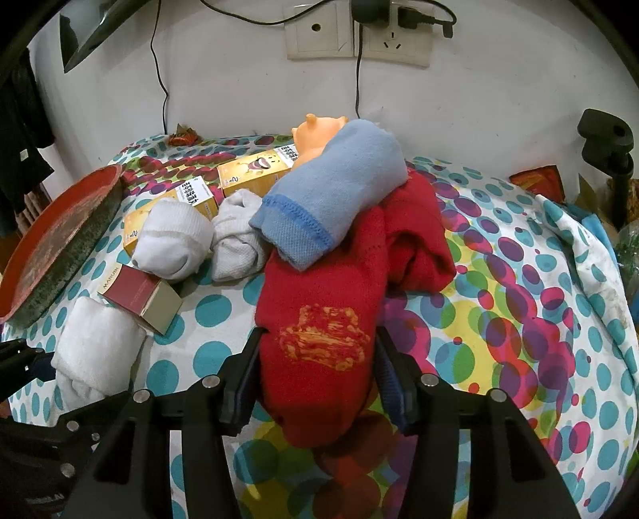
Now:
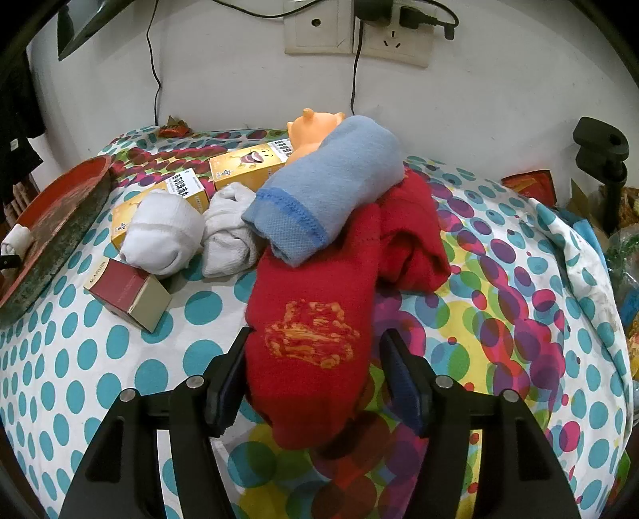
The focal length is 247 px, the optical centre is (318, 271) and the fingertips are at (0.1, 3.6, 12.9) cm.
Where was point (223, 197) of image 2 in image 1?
[231, 204]
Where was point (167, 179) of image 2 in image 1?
[178, 187]
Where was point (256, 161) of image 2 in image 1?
[263, 167]
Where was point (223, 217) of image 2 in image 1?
[231, 223]
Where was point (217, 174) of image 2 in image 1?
[225, 181]
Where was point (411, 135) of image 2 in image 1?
[416, 136]
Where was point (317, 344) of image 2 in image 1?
[332, 347]
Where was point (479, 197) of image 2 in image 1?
[486, 195]
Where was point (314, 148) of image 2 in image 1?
[317, 153]
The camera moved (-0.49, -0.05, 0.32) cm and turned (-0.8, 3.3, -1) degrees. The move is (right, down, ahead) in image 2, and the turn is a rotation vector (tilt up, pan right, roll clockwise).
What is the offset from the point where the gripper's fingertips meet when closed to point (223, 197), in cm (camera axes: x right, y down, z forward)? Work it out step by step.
In image 1: (231, 204)
Lens distortion: small
With the camera's turn undone = (231, 204) rotated by (0.8, -3.3, 1) degrees = (216, 197)
Parallax in x = 216 - 223 = -7 px, too small to triangulate
Depth ~ 16.1 cm
Right of the camera ~ -6.8 cm
Down from the camera ~ -5.2 cm
From the fingertips = (right, down, depth) - fingertips = (-6.8, -5.2, 16.1) - (0.1, 3.6, 12.9) = (-6.9, -8.8, 3.2) cm
If I closed now, would that point be between the fingertips? no
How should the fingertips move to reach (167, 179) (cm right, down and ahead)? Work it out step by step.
In image 1: (178, 187)
Lens distortion: too large to triangulate
Depth ~ 17.9 cm
Right of the camera ~ -13.5 cm
Down from the camera ~ -8.2 cm
From the fingertips = (right, down, depth) - fingertips = (-13.5, -8.2, 17.9) - (0.1, 3.6, 12.9) = (-13.6, -11.8, 5.0) cm
If I closed now, would that point be between the fingertips? no
